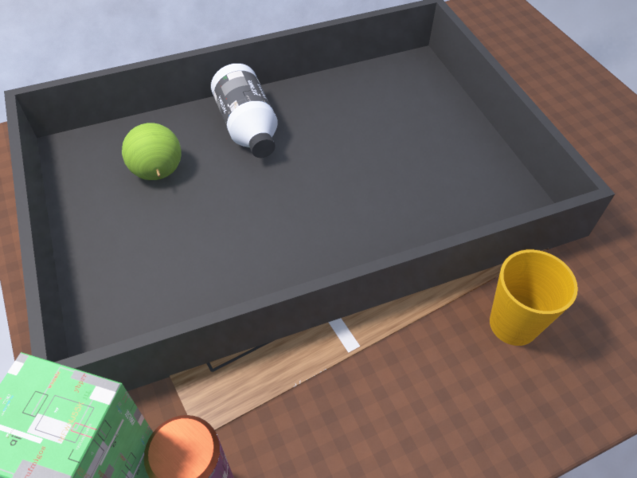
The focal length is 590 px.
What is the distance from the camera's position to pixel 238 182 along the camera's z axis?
2.420 ft

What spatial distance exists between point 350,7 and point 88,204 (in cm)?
61.1

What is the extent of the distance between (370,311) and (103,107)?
447 millimetres

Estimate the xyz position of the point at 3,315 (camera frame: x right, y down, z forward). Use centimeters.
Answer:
(-70.7, 17.3, 133.3)

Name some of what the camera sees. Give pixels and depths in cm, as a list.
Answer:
- bottle (245, 108): 72.6 cm
- cup (533, 290): 61.1 cm

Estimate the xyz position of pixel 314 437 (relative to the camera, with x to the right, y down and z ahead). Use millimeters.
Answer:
(-4, 186, 554)

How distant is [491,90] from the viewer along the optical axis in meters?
0.780

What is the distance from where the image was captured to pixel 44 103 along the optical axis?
2.446ft

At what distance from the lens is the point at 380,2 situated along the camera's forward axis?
108.4 cm

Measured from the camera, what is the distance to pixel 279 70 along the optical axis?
2.753ft

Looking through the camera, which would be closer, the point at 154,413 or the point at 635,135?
the point at 154,413

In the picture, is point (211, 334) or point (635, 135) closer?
point (211, 334)

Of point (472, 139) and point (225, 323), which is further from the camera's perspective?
point (472, 139)

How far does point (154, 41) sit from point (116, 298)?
1.612 feet

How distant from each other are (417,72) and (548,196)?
10.72 inches

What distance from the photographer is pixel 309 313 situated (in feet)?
1.944

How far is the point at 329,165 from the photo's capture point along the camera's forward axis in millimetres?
756

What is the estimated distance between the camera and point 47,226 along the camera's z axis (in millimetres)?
681
